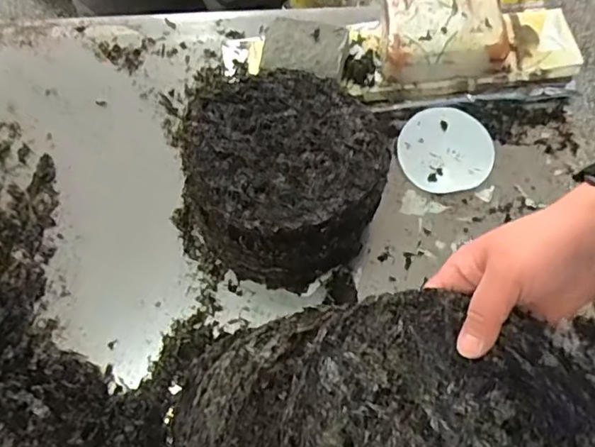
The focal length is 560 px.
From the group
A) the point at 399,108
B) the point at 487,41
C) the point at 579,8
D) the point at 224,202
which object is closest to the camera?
the point at 224,202

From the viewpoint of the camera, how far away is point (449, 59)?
0.651 meters

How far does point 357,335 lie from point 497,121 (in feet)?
1.531

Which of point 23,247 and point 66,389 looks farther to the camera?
point 23,247

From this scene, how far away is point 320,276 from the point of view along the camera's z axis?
647 mm

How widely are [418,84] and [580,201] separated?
0.378 meters

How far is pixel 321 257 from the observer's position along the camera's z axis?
57.0 cm

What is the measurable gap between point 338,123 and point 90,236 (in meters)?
0.337

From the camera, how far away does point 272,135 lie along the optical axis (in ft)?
1.824

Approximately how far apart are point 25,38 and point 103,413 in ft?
1.728

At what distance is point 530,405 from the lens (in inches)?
13.81

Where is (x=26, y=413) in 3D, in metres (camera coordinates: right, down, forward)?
(-0.274, 0.191, 0.563)

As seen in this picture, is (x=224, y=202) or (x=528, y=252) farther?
(x=224, y=202)

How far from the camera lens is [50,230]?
0.676 meters

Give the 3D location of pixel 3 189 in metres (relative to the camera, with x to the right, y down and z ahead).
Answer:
(-0.368, -0.042, 0.695)

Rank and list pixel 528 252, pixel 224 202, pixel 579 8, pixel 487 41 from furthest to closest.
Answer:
pixel 579 8 > pixel 487 41 > pixel 224 202 > pixel 528 252

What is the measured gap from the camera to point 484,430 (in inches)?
13.62

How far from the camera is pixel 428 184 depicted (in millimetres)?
688

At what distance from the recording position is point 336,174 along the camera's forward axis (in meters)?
0.543

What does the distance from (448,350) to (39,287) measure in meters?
0.490

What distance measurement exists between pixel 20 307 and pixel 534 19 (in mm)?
723

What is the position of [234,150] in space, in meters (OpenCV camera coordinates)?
(-0.062, -0.072, 0.544)
